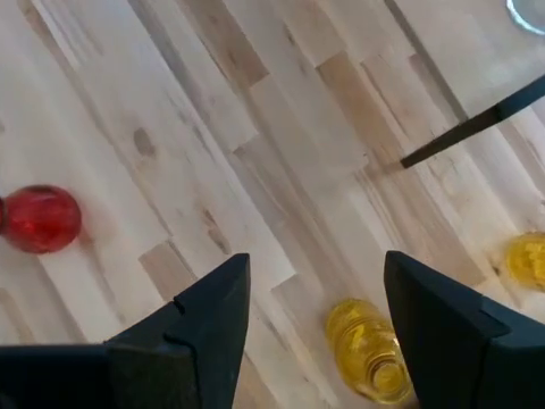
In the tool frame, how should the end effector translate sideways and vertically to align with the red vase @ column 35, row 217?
23.3 centimeters to the left and 6.9 centimeters down
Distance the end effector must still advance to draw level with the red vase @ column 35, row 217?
20.5 centimeters
